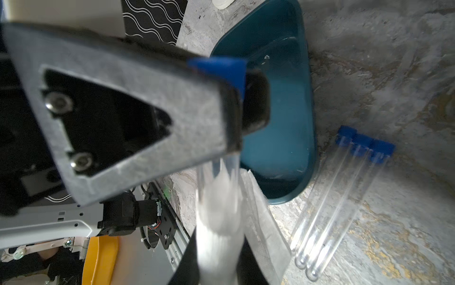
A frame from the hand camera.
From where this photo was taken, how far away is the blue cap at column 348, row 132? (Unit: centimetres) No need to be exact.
17 cm
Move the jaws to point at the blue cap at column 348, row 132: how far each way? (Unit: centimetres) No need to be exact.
right 14 cm; up 2 cm
